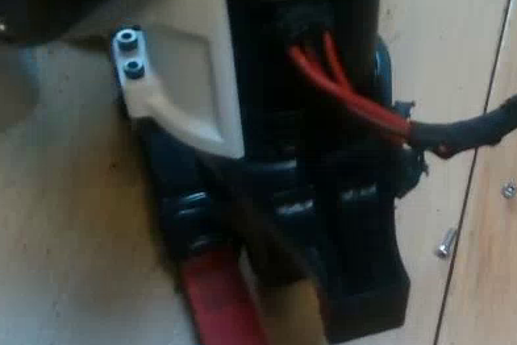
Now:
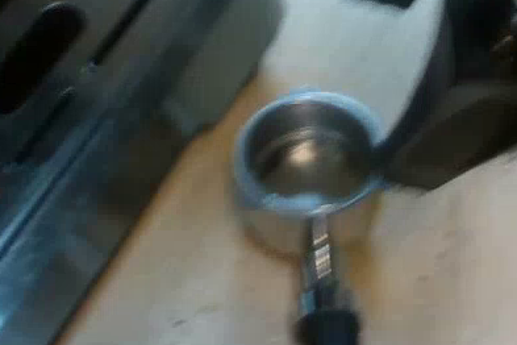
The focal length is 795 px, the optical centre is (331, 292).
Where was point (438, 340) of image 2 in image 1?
hidden
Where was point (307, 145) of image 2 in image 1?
out of view
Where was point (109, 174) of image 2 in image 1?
out of view
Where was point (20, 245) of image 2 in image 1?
out of view
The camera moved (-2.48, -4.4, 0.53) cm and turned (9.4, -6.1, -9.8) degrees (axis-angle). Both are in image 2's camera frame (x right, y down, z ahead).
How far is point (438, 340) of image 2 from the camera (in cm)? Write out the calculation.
In image 1: hidden, so can't triangulate
Depth by eye ≈ 32.7 cm
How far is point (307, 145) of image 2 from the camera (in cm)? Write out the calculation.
In image 1: out of view, so can't triangulate
Depth by eye ≈ 34.5 cm
